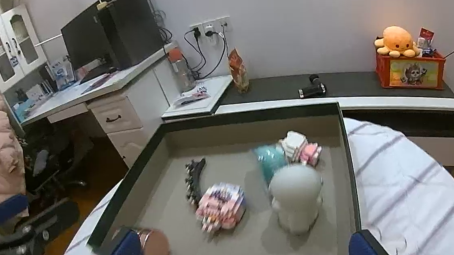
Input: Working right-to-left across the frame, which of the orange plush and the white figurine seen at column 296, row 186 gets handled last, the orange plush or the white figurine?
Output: the white figurine
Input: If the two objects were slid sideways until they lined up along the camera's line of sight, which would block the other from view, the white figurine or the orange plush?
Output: the white figurine
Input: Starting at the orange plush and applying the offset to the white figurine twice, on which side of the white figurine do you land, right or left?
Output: left
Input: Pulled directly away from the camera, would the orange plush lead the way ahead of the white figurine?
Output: yes
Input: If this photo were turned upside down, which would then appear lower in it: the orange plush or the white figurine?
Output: the orange plush
